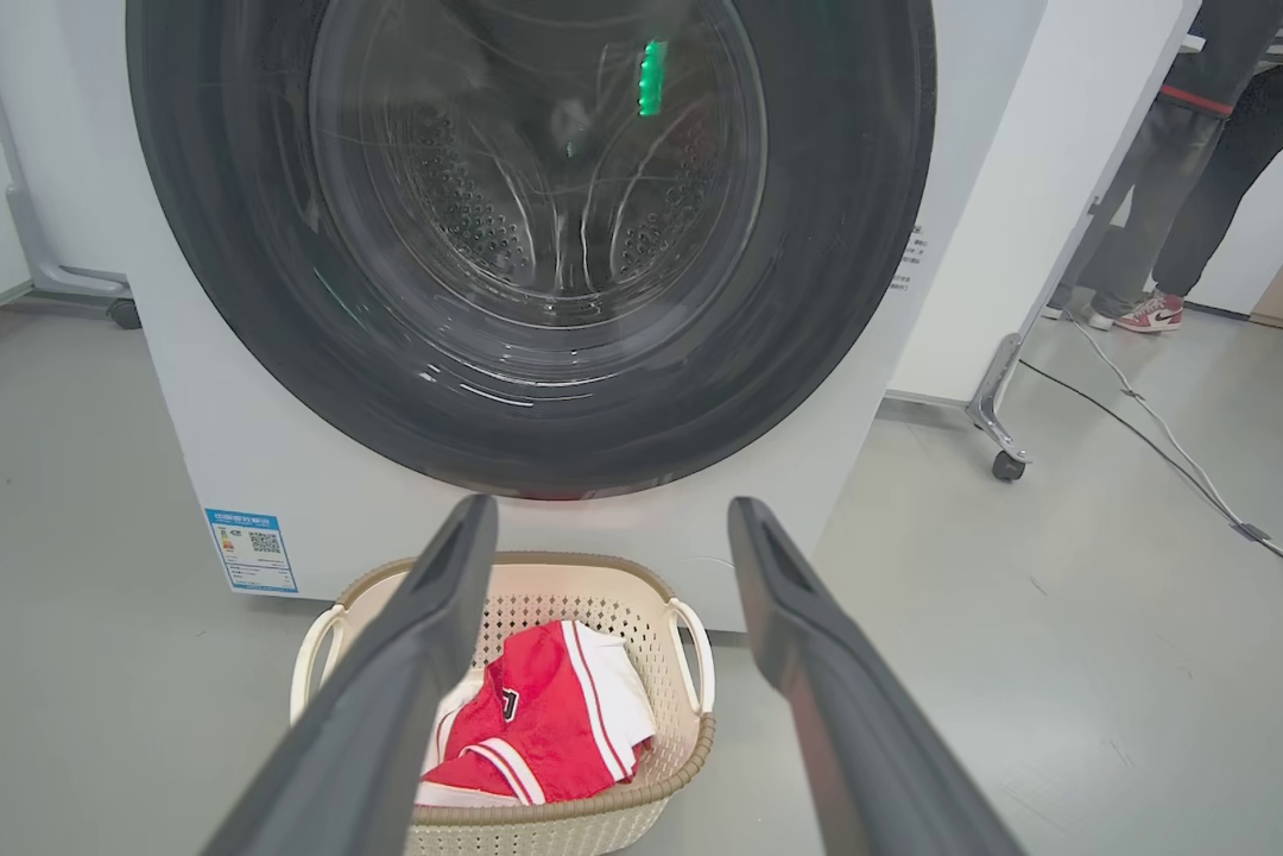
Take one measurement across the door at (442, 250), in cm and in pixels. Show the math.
True size ≈ 45.8 cm
Edges: (181, 250), (903, 250)
Size in the image = 903 - 181 = 722 px
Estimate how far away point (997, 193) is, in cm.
92.1
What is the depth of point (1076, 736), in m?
0.61
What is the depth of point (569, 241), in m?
0.44
